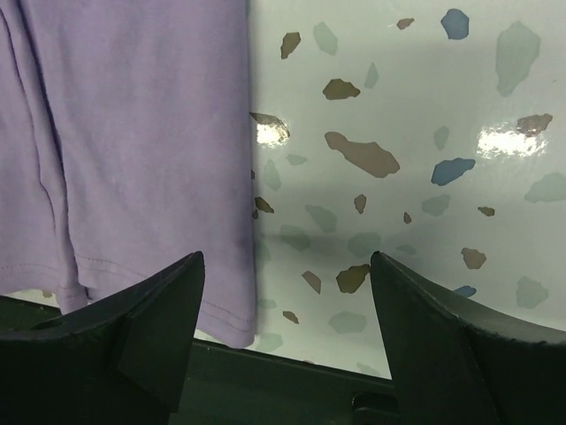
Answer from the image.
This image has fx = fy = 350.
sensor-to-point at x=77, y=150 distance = 17.9 cm
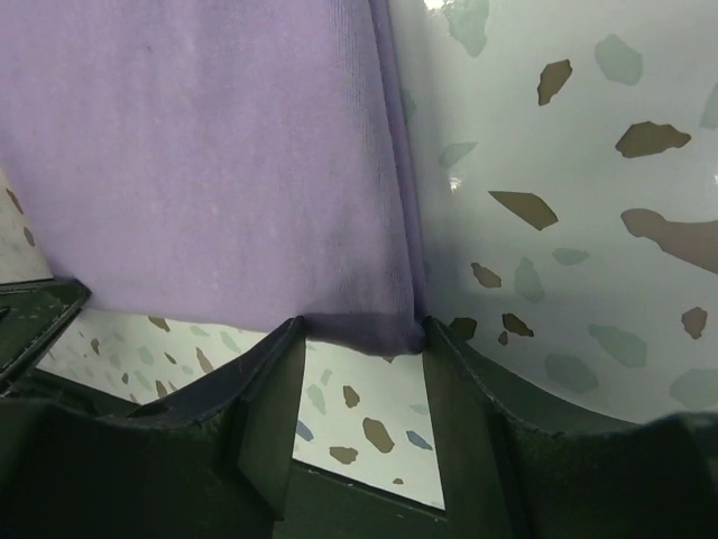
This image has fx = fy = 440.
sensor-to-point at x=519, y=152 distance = 11.2 cm
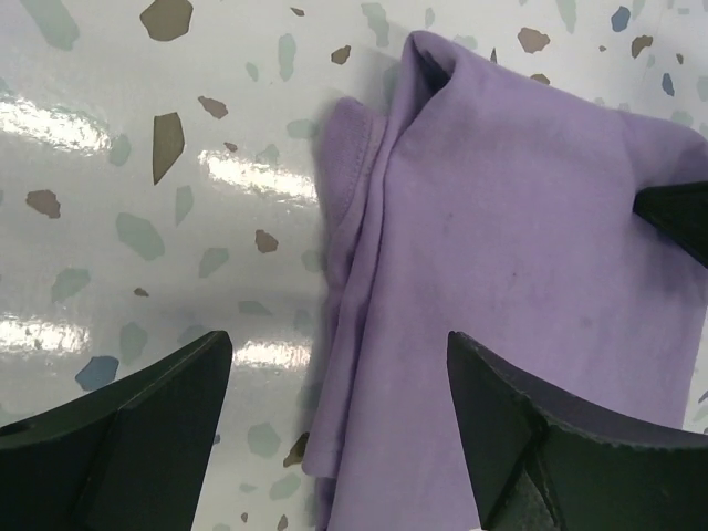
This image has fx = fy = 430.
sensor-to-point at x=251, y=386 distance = 19.0 cm
